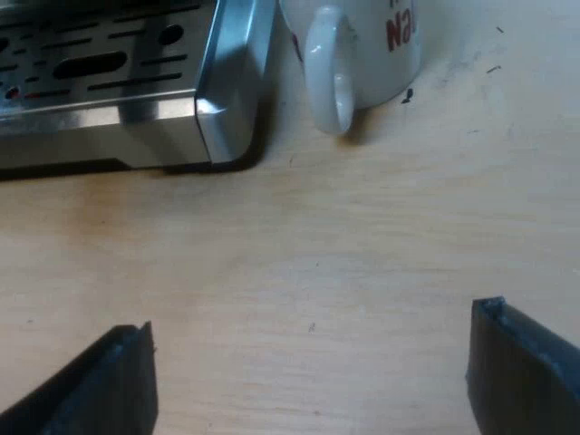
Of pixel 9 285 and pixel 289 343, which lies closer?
pixel 289 343

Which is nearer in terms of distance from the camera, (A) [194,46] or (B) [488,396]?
(B) [488,396]

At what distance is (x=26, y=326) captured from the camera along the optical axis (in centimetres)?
35.0

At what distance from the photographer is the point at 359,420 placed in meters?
0.270

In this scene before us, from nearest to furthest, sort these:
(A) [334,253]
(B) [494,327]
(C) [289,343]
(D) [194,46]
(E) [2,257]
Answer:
(B) [494,327] → (C) [289,343] → (A) [334,253] → (D) [194,46] → (E) [2,257]

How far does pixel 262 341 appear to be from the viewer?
11.97 inches

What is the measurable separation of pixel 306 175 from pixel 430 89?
0.100 metres

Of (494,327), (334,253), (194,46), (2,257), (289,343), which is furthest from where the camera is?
(2,257)

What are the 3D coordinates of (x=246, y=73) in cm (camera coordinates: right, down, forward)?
(-3.2, -9.7, 35.0)

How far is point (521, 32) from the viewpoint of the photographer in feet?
1.210

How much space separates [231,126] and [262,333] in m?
0.126

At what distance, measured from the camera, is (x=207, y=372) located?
30.3cm

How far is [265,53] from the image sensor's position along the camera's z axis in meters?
0.383

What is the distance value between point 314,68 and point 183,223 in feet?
0.440

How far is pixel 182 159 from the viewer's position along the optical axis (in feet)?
1.177

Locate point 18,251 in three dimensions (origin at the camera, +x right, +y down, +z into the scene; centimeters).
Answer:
(-19.2, 1.7, 38.3)

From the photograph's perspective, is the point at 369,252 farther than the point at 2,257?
No

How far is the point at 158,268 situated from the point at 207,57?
136mm

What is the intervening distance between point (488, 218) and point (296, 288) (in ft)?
0.371

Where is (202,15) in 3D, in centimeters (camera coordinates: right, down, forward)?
(-6.3, -14.1, 37.0)

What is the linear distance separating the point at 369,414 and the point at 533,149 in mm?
177

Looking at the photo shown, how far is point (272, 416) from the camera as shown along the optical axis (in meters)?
0.282

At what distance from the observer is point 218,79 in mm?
340
